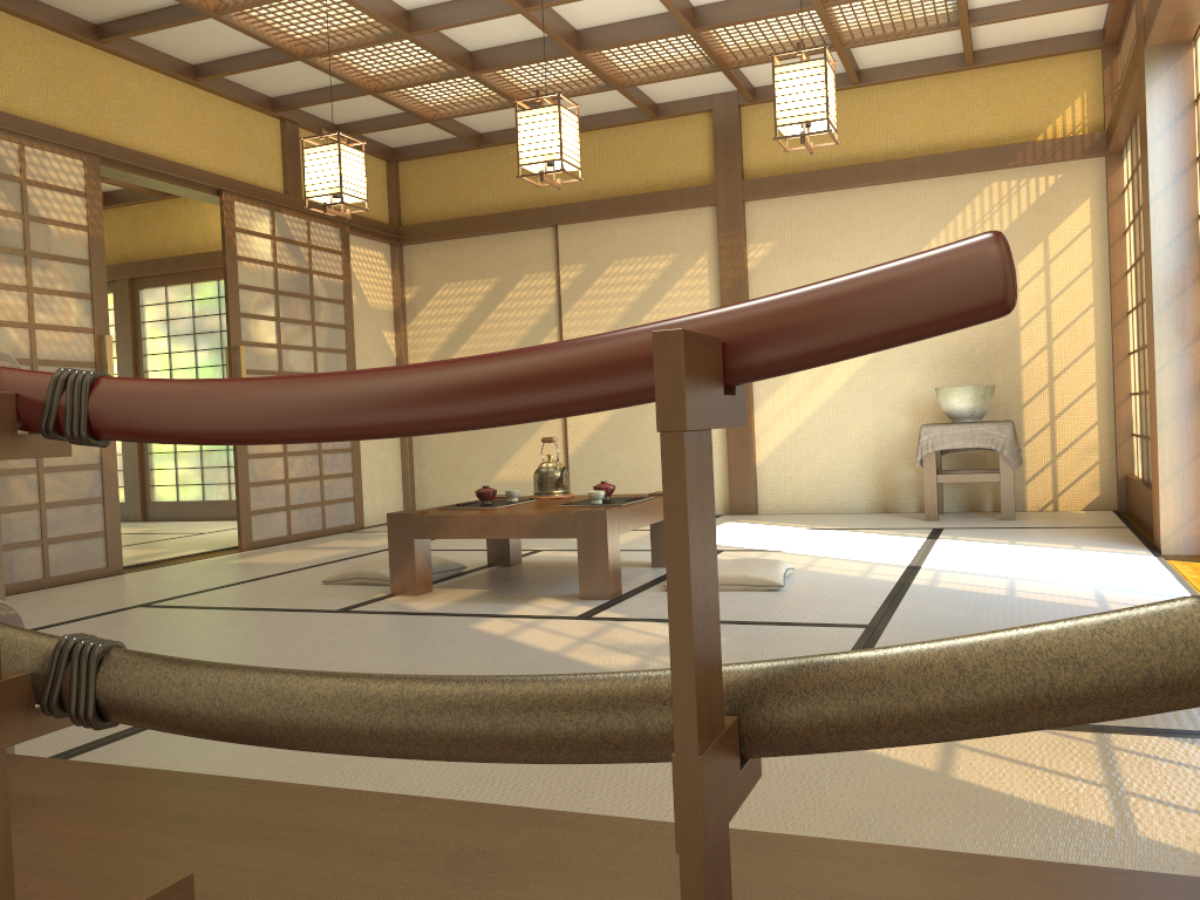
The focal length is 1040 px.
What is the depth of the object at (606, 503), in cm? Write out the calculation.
Opposite edges: (559, 504), (653, 498)
Actual size ≈ 41.2 cm
Size in the image = √((653 - 559)² + (504 - 498)²) = 94 px
Distance = focal length × actual size / size in the image = 1040 × 41.2 / 94 = 455.8 cm
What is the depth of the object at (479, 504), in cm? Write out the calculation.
Opposite edges: (438, 507), (535, 500)
Actual size ≈ 44.4 cm
Size in the image = √((535 - 438)² + (507 - 500)²) = 97 px
Distance = focal length × actual size / size in the image = 1040 × 44.4 / 97 = 476.0 cm
